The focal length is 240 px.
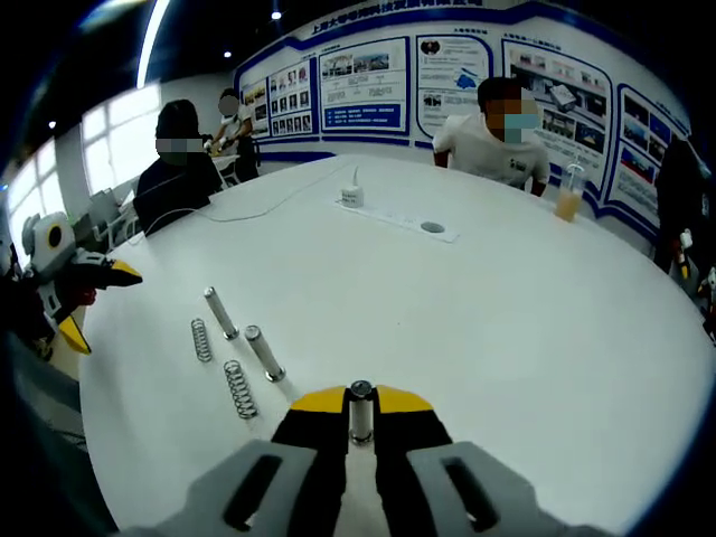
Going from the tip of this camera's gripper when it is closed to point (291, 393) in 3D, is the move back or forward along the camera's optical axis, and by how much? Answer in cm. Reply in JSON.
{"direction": "forward", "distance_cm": 3.8}

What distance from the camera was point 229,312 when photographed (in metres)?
0.232

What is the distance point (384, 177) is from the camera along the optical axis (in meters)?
0.662

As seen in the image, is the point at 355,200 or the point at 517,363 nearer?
the point at 517,363

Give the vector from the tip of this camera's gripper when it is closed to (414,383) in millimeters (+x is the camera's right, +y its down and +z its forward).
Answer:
(38, 24, 45)

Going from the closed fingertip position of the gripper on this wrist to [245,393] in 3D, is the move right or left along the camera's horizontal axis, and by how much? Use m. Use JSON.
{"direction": "left", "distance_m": 0.099}

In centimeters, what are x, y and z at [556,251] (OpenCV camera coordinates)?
(37.4, -4.7, 33.8)

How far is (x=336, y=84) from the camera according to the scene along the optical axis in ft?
6.511

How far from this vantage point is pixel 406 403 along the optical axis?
83 millimetres

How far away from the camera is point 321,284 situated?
0.271m

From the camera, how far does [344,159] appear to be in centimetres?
95.0

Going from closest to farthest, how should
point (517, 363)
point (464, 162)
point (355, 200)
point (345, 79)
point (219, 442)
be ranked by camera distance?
point (219, 442) → point (517, 363) → point (355, 200) → point (464, 162) → point (345, 79)

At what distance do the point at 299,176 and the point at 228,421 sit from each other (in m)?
0.730

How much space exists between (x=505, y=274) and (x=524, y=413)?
0.647ft

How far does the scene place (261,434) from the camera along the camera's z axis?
13.2cm

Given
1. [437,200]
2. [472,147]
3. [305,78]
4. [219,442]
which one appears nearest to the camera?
[219,442]

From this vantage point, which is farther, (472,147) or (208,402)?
(472,147)

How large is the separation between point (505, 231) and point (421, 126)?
6.308ft

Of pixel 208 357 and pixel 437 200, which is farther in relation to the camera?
pixel 437 200

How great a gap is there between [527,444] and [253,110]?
4611mm

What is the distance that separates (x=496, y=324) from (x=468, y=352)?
0.174 feet

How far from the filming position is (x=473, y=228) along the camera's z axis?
15.37 inches

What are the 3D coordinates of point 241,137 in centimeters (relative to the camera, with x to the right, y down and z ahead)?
(-121.9, -139.7, 184.2)

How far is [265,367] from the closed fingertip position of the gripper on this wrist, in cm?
8.6

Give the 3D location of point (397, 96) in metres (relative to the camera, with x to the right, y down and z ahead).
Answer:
(0.333, -1.681, 1.727)

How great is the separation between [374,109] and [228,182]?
1.622 metres

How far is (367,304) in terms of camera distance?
24.3 centimetres
